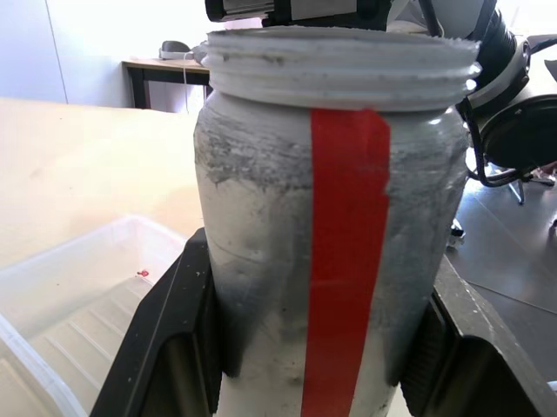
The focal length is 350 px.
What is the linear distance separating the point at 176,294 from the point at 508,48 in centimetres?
27.2

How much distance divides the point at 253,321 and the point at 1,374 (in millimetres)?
194

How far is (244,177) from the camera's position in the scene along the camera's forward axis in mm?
55

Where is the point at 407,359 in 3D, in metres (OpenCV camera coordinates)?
(0.026, 0.030, 0.068)

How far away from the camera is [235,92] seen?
0.056 m

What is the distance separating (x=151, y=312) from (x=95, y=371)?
0.523 ft

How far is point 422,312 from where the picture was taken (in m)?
0.063

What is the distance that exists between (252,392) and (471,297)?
0.153 ft

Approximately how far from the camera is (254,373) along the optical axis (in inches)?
2.63

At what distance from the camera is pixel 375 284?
0.056m

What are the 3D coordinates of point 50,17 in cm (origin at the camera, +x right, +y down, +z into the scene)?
(-58.7, -49.6, 86.9)

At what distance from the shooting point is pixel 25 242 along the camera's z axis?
0.883 feet

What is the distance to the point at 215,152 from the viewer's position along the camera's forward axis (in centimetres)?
5.7

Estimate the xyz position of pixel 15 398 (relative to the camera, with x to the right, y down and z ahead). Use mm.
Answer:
(-130, 93, 167)

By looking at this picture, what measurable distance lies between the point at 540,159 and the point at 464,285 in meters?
0.269

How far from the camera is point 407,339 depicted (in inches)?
2.52

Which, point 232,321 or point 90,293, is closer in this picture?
point 232,321

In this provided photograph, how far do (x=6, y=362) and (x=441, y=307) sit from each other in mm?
224

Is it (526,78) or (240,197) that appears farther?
(526,78)

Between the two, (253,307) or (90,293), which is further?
(90,293)

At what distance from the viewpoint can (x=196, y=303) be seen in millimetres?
62
